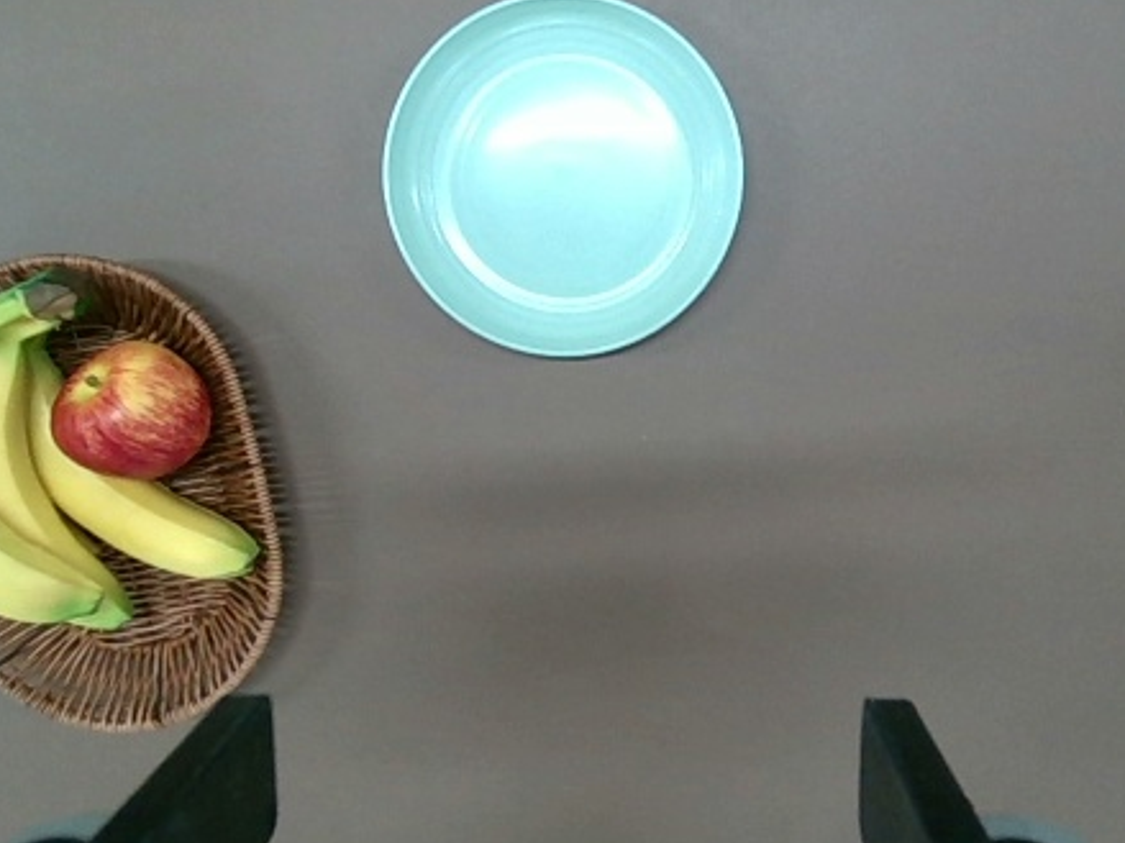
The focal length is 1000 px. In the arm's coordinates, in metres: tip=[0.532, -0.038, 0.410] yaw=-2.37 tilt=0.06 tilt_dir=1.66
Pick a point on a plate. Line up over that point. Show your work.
Plate: pixel (565, 165)
Going straight down, the gripper lands at: (642, 356)
Error right in the image ≈ -0.042 m
Error up in the image ≈ 0.109 m
Image right, in the arm's axes = (cos(yaw), sin(yaw)) = (cos(-2.37), sin(-2.37)) = (-0.717, -0.697)
Image up, in the arm's axes = (-sin(yaw), cos(yaw)) = (0.697, -0.717)
Move = error right · image right + error up · image up = -0.042 · (-0.717, -0.697) + 0.109 · (0.697, -0.717) = (0.106, -0.049) m
New position = tip + move = (0.532, -0.038) + (0.106, -0.049) = (0.638, -0.087) m
Distance to move = √(0.106² + (-0.049)²) = 0.117 m
Lined up to begin with (within 0.02 m)? 0.117 ≥ 0.02, so no
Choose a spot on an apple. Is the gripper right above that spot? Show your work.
Apple: pixel (131, 411)
Going straight down, the gripper lands at: (642, 356)
Error right in the image ≈ -0.262 m
Error up in the image ≈ -0.014 m
Image right, in the arm's axes = (cos(yaw), sin(yaw)) = (cos(-2.37), sin(-2.37)) = (-0.717, -0.697)
Image up, in the arm's axes = (-sin(yaw), cos(yaw)) = (0.697, -0.717)
Move = error right · image right + error up · image up = -0.262 · (-0.717, -0.697) + (-0.014) · (0.697, -0.717) = (0.178, 0.193) m
New position = tip + move = (0.532, -0.038) + (0.178, 0.193) = (0.710, 0.155) m
Distance to move = √(0.178² + 0.193²) = 0.263 m
Lined up (within 0.02 m)? 0.263 ≥ 0.02, so no
